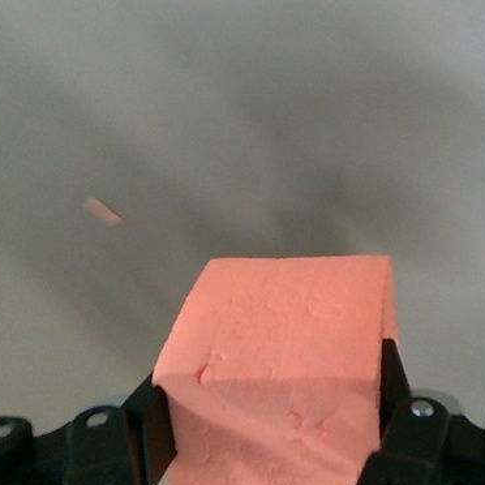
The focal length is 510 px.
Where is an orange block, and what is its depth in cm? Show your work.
Location: (269, 365)
Edges: (154, 372), (378, 372)
Size in the image = 378 - 154 = 224 px
Real size ≈ 5.9 cm
Distance = focal length * real size / size in the image = 510 * 5.9 / 224 = 13.4 cm
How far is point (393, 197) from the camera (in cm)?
27.1
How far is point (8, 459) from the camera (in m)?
0.10
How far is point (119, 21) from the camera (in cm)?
30.6
